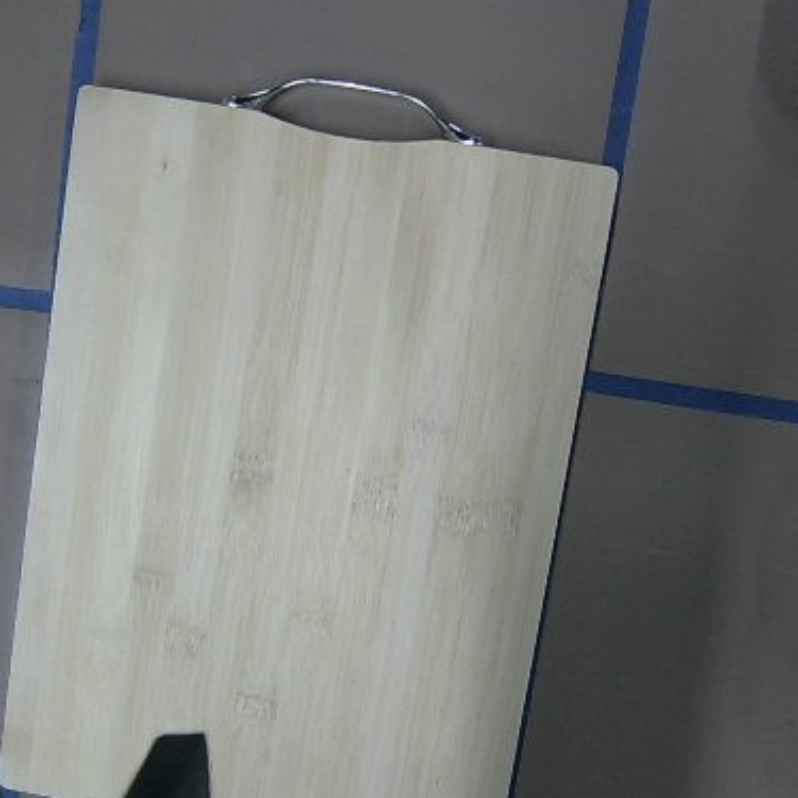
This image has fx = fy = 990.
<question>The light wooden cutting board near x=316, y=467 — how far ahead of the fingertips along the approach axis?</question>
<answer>About 295 mm.</answer>
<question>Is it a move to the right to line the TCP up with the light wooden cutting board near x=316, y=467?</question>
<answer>No.</answer>
